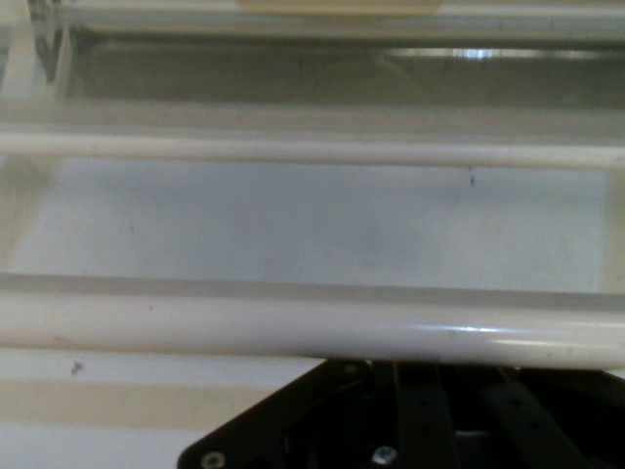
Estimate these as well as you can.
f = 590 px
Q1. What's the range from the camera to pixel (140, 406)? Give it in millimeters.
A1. 315

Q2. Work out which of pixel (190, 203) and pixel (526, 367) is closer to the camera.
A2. pixel (526, 367)

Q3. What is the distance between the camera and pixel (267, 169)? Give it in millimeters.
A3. 368

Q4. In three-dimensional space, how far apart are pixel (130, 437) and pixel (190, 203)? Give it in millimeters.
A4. 135

